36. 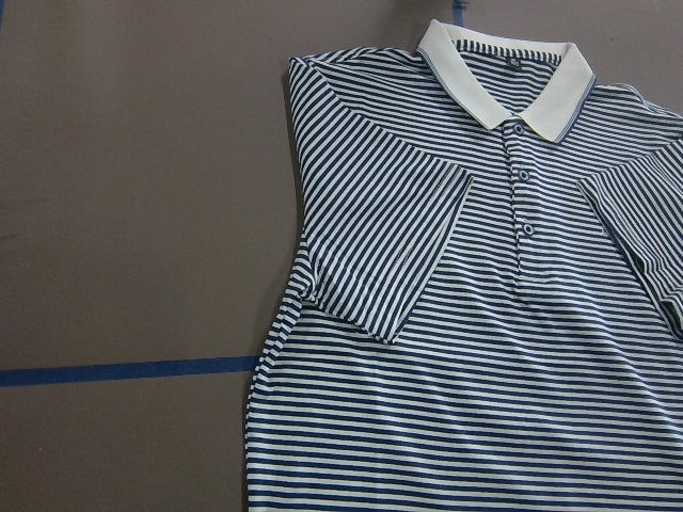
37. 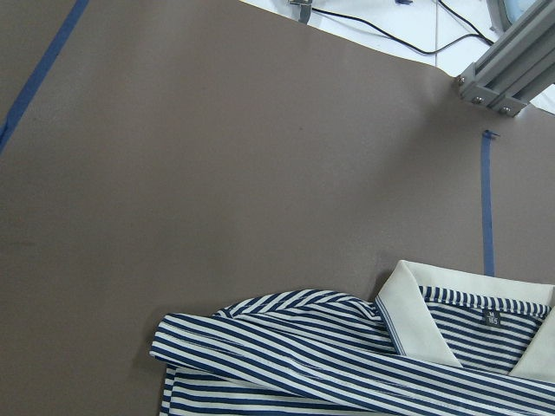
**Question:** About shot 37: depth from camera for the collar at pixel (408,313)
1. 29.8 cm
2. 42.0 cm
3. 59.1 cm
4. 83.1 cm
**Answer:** 1. 29.8 cm

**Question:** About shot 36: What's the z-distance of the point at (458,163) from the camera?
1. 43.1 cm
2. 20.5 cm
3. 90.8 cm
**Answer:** 1. 43.1 cm

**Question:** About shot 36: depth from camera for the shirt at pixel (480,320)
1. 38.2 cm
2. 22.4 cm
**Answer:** 1. 38.2 cm

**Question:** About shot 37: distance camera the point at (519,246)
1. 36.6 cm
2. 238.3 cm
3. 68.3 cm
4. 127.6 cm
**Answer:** 1. 36.6 cm

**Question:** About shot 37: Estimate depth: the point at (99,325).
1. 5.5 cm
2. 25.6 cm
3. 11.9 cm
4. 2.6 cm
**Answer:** 2. 25.6 cm

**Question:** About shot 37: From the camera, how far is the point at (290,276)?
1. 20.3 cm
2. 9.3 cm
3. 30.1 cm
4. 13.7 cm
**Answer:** 3. 30.1 cm

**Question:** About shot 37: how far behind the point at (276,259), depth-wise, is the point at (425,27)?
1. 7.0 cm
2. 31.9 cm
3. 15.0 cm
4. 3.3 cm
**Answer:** 2. 31.9 cm

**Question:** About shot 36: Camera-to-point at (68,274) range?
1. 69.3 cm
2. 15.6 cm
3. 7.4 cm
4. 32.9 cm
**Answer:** 4. 32.9 cm

